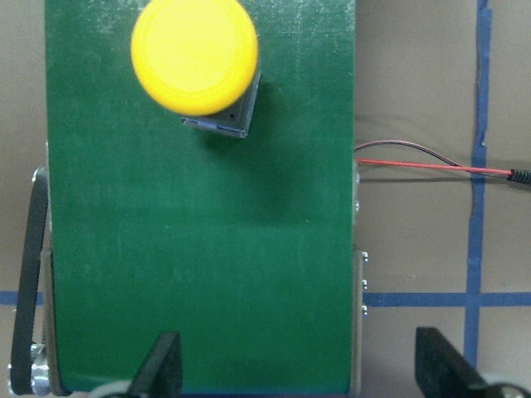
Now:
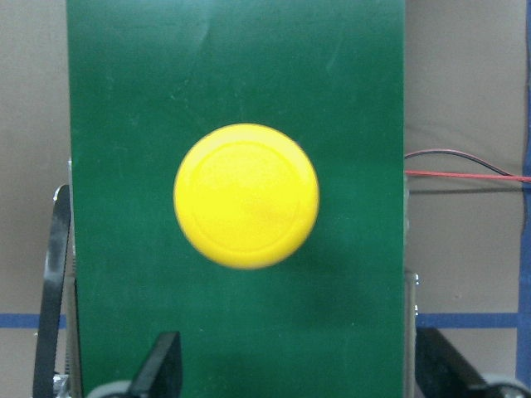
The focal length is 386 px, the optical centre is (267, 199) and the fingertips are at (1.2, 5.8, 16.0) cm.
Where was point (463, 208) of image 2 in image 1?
[414, 195]
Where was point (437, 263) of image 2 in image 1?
[390, 246]
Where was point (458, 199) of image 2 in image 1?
[410, 187]
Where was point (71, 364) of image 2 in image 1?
[48, 335]
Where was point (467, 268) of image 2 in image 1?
[419, 251]
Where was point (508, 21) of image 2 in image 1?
[460, 23]
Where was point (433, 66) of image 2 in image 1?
[390, 62]
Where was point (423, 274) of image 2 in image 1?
[376, 255]
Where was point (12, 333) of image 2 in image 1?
out of view
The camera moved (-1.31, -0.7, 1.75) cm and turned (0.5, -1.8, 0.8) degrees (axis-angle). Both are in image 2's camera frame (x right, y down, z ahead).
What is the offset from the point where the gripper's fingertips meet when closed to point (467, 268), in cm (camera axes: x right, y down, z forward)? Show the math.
Match in image 1: (419, 251)
Lens distortion: small
Corrected for the turn = (419, 251) rotated by (-0.5, 1.8, -0.8) degrees = (434, 253)
Disparity in x = 434 - 467 = -33 px
Pixels from centre = 434 - 267 = 167 px
Depth = (focal length * move right - pixels from centre * move ahead) / disparity = (386 * (-1.31) - 167 * 1.75) / (-33) = (-505.66 - 292.25) / (-33) = -797.91 / (-33) = 24.2 cm
Right of the camera = (x - centre x) * depth / focal length = (467 - 267) * 24.2 / 386 = 12.5 cm
Down from the camera = (y - centre y) * depth / focal length = (268 - 199) * 24.2 / 386 = 4.3 cm
Offset = (right, down, depth) - fingertips = (12.5, 4.3, 24.2) - (1.2, 5.8, 16.0) = (11.3, -1.5, 8.2) cm
Would closing now pinch that exact spot? no
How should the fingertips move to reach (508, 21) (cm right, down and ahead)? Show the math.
Match in image 1: (460, 23)
Lens distortion: small
Corrected for the turn = (460, 23) rotated by (-0.5, 1.8, -0.8) degrees = (472, 21)
Disparity in x = 472 - 508 = -36 px
Pixels from centre = 472 - 267 = 205 px
Depth = (focal length * move right - pixels from centre * move ahead) / disparity = (386 * (-1.31) - 205 * 1.75) / (-36) = (-505.66 - 358.75) / (-36) = -864.41 / (-36) = 24.0 cm
Right of the camera ≈ 15.1 cm
Down from the camera ≈ -11.2 cm
Offset = (right, down, depth) - fingertips = (15.1, -11.2, 24.0) - (1.2, 5.8, 16.0) = (13.9, -17.0, 8.0) cm
Would closing now pinch that exact spot? no
